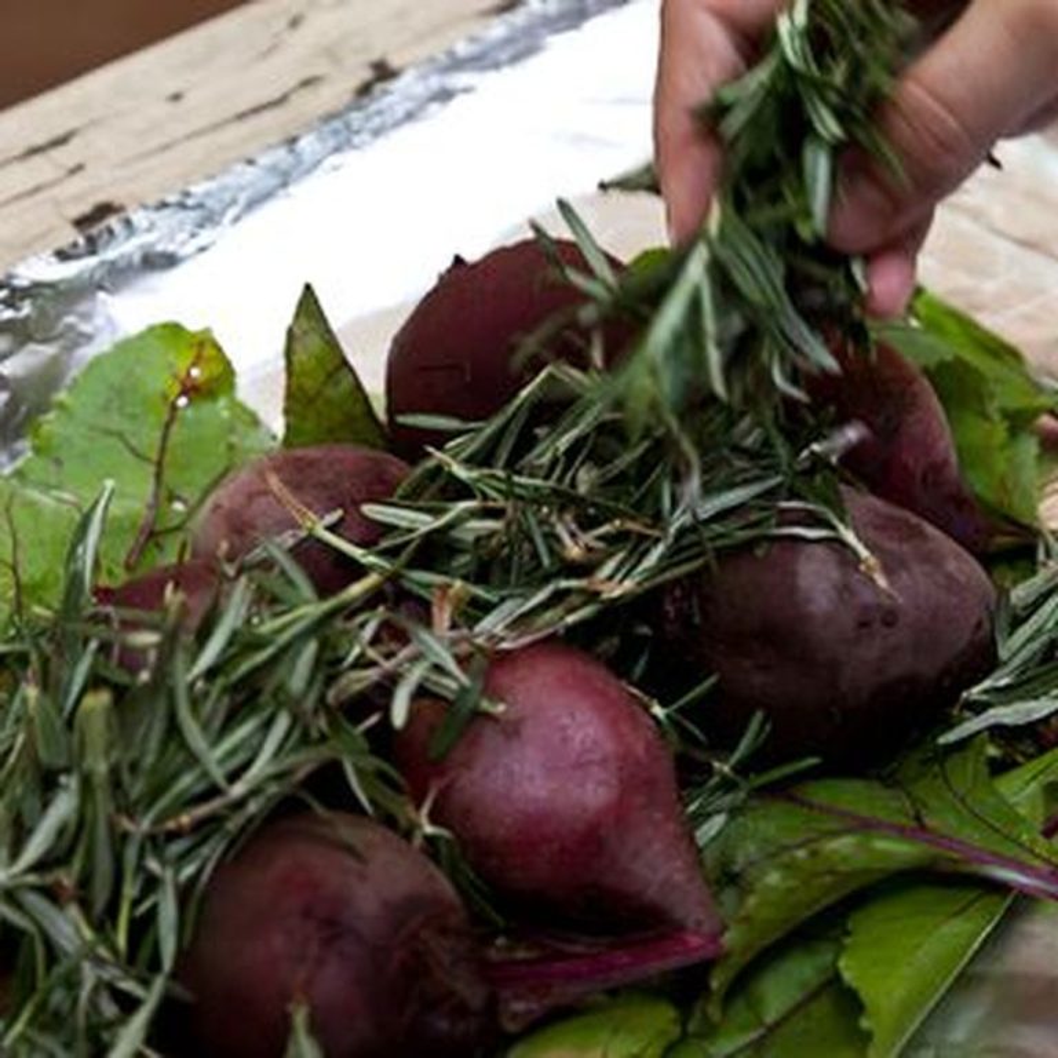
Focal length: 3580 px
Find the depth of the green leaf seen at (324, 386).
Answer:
902 mm
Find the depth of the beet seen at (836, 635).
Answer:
794 mm
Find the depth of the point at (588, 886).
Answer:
764 mm
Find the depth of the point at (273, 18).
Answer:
1204 mm
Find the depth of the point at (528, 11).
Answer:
1185 mm
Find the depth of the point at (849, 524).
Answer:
804 mm
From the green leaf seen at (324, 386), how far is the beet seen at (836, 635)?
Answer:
172 mm
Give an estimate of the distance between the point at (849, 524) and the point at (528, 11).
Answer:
423 mm
